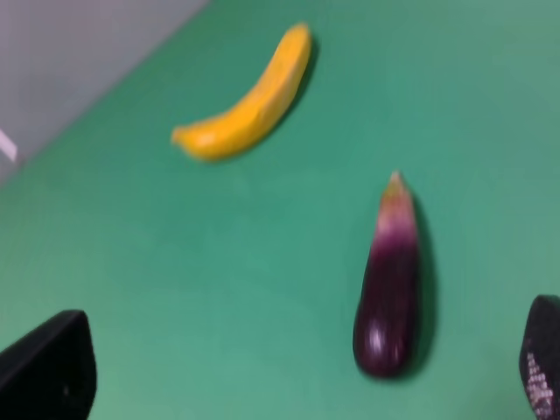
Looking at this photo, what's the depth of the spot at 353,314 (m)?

0.403 m from the camera.

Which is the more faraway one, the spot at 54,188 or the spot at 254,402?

The spot at 54,188 is further away.

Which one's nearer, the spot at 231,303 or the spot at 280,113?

Should be the spot at 231,303.

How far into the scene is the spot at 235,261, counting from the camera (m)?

About 0.453 m from the camera.

